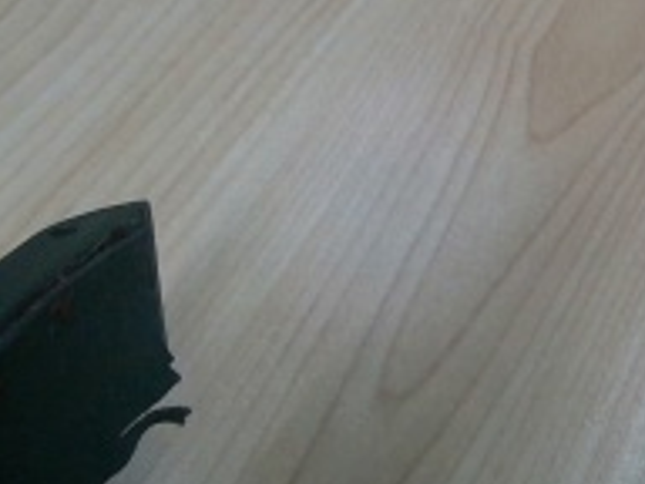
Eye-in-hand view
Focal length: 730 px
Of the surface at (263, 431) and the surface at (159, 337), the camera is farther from the surface at (263, 431).
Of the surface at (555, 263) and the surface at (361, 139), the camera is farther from the surface at (361, 139).
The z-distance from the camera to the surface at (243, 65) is 6 inches.
